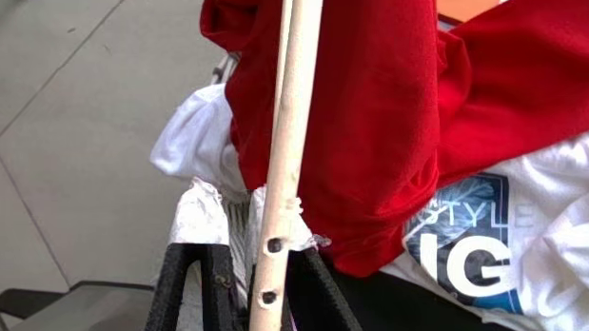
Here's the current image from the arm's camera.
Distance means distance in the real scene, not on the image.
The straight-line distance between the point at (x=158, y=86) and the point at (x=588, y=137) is seventy-two centimetres.
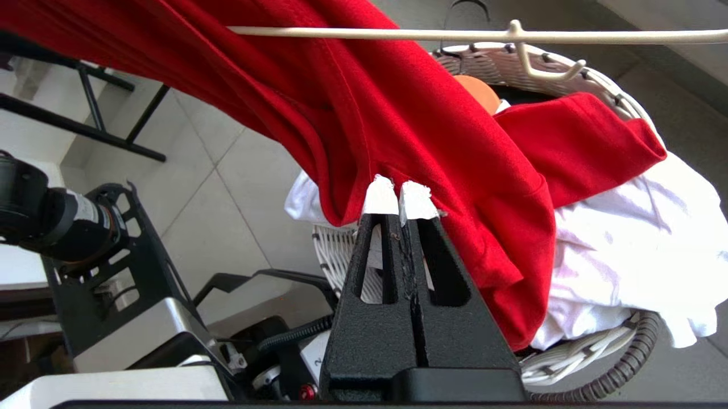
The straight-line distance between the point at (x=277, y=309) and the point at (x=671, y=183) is fifty-four centimetres.
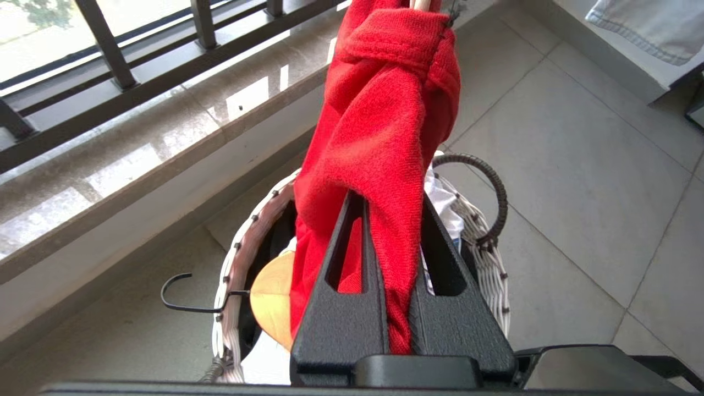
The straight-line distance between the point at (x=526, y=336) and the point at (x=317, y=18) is eighty-two centimetres.
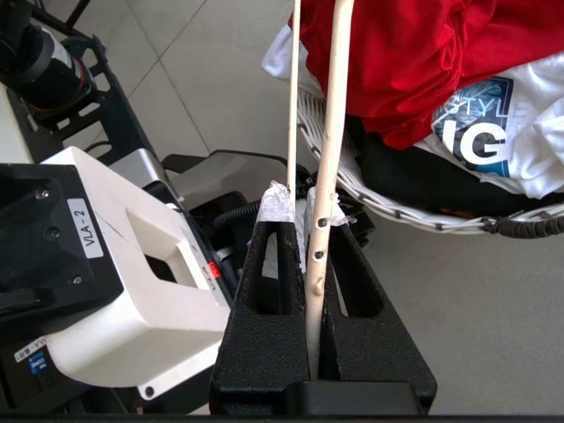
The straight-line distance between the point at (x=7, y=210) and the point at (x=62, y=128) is thirty-five centimetres.
